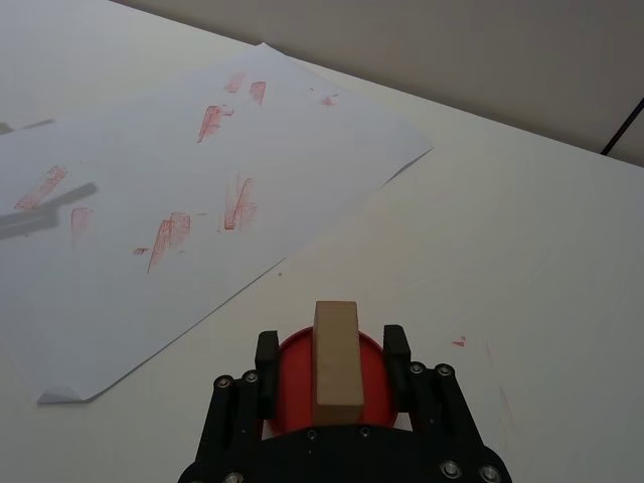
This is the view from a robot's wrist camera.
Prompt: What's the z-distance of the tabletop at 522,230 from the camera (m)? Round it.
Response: I'd say 0.27 m.

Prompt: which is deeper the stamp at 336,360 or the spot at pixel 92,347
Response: That would be the spot at pixel 92,347.

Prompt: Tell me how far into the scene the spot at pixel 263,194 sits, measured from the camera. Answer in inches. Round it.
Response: Roughly 11 in.

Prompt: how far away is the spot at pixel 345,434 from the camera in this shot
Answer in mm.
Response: About 111 mm from the camera.

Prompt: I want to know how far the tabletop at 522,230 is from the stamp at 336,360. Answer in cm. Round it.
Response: About 19 cm apart.

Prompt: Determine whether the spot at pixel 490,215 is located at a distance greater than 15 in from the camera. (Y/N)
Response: N.

